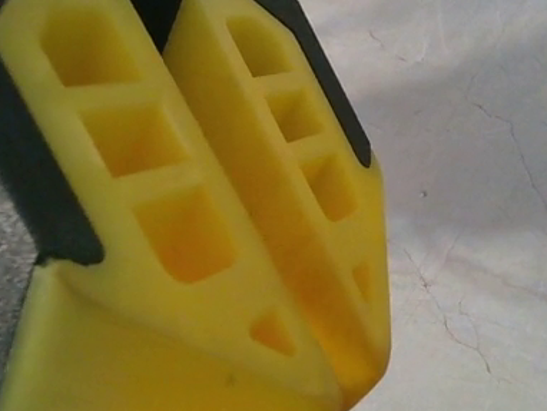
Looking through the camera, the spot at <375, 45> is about 39 centimetres away.
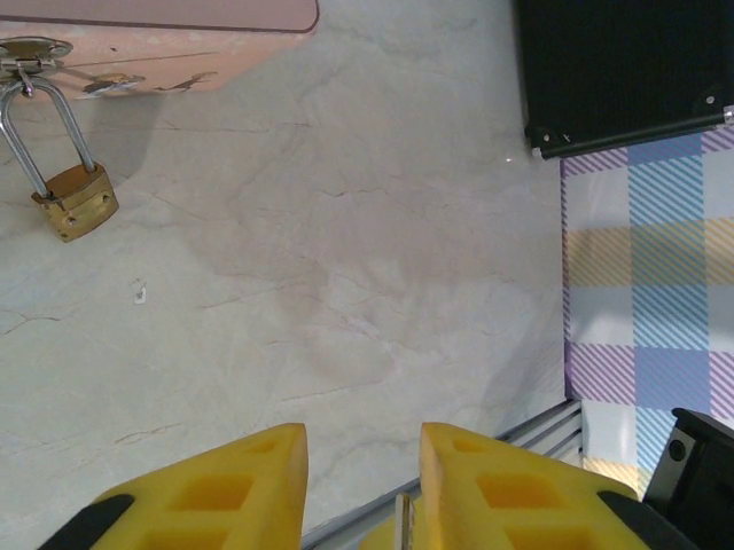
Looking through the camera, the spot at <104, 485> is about 21 centimetres away.
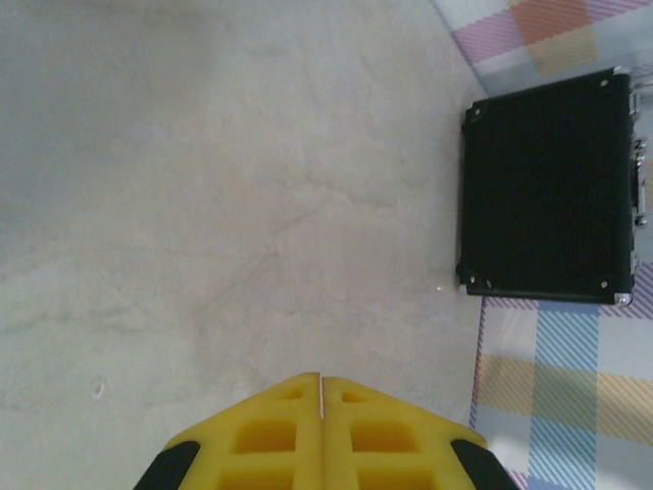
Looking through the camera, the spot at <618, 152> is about 48 centimetres away.
